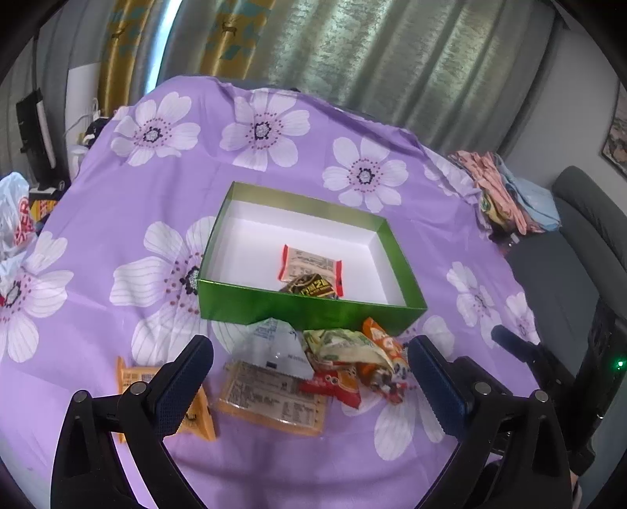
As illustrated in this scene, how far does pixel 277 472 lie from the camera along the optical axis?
0.518 feet

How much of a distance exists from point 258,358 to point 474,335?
1.364ft

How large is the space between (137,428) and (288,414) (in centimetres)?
17.4

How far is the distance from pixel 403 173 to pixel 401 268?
1.293 feet

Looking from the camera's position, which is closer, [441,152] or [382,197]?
[382,197]

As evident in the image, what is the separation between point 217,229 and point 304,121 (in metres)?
0.415

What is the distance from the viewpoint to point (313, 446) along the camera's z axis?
18.7cm

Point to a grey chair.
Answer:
(580, 251)

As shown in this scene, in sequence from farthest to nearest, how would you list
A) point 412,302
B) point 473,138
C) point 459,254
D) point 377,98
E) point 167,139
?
1. point 473,138
2. point 377,98
3. point 459,254
4. point 167,139
5. point 412,302

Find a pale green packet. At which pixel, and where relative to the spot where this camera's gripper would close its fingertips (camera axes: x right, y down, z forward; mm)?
(345, 349), offset (32, 41, 85)

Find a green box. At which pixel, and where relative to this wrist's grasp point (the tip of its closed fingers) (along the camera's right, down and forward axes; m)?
(298, 311), offset (-0.013, 0.011, 0.117)

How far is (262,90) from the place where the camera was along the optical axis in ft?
1.530

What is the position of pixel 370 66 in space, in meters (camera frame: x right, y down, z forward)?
(0.251, -0.853, 0.738)

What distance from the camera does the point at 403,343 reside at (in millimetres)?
317

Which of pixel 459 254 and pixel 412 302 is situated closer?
pixel 412 302

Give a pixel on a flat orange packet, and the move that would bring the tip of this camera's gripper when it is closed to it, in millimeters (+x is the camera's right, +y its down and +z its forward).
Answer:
(270, 396), offset (-37, 85, 69)

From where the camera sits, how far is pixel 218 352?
0.231 m

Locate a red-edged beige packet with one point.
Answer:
(312,262)

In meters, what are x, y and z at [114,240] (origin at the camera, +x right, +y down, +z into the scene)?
(-0.280, -0.038, 0.258)

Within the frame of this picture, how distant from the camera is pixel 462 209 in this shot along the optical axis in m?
0.632

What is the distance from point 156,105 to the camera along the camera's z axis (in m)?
0.418

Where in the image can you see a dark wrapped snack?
[310,289]

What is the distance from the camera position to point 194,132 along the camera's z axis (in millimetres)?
486
